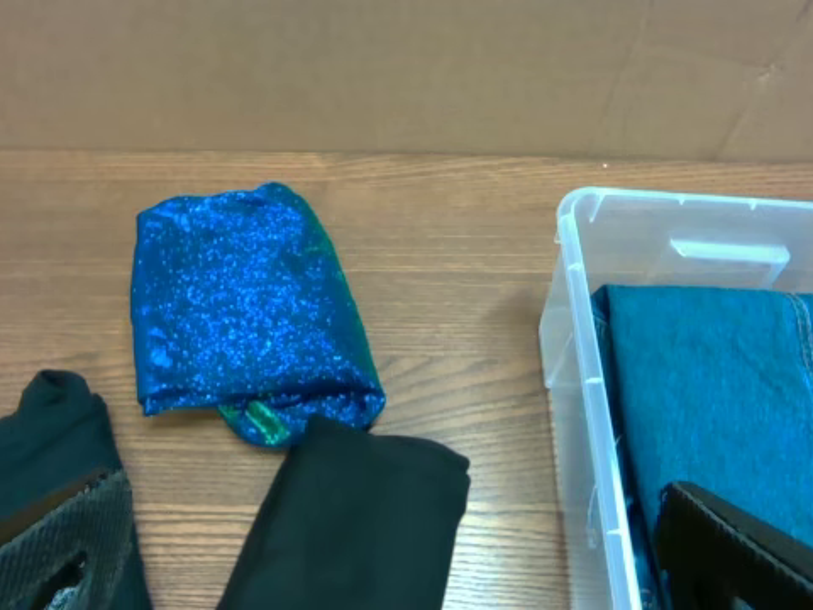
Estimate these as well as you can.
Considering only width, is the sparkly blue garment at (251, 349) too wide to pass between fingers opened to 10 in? No.
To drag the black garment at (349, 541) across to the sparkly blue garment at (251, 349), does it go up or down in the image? Up.
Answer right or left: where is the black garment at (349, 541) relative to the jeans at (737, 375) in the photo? Left.
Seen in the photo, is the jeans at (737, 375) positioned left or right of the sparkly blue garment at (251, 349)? Right.
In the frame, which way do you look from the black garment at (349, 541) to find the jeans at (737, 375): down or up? Up.
